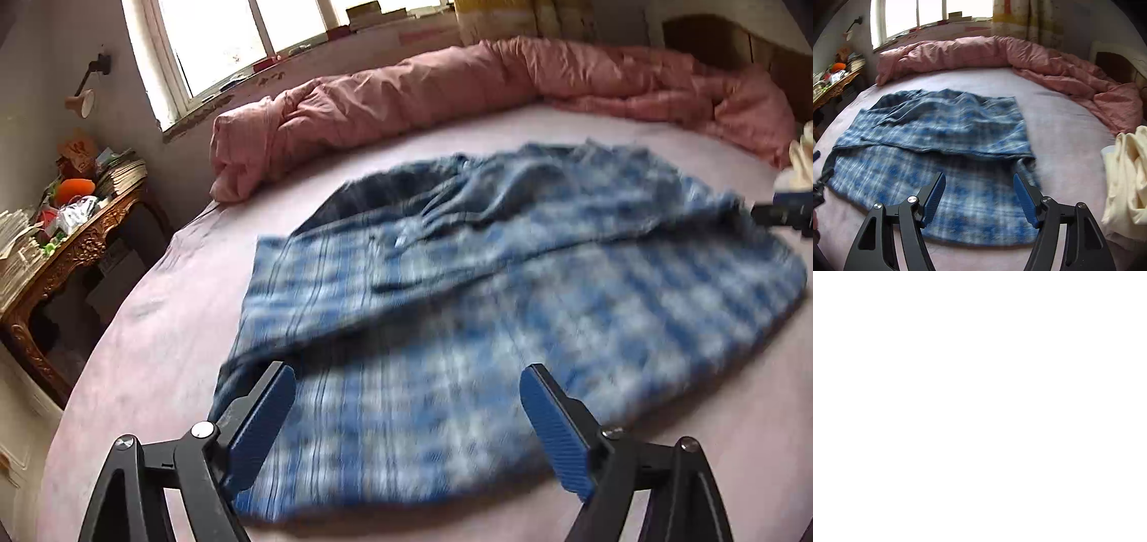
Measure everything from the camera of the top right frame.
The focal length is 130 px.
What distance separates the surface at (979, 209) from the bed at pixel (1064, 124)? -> 306 millimetres.
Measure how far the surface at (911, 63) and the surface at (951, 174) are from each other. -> 763 millimetres.
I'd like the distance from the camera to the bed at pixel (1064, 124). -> 301 millimetres.
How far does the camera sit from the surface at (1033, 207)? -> 68 millimetres.
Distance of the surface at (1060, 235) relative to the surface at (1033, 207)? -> 144 millimetres.
